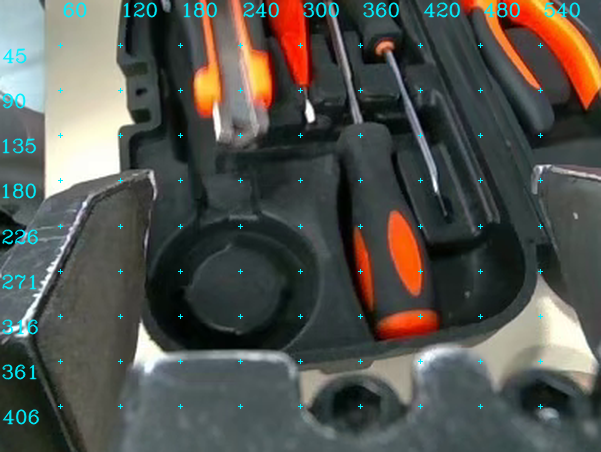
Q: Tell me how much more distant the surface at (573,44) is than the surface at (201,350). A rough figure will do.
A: approx. 6 cm
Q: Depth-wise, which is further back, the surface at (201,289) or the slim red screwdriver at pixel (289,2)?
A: the slim red screwdriver at pixel (289,2)
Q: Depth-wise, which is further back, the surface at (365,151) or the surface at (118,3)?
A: the surface at (118,3)
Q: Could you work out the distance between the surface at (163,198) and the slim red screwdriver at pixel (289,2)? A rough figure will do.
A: approx. 12 cm
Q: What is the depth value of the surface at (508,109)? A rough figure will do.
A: approx. 24 cm
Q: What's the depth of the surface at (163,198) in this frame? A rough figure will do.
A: approx. 23 cm
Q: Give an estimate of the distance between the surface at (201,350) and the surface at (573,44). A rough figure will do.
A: approx. 20 cm
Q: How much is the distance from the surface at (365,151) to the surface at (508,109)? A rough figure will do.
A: approx. 6 cm
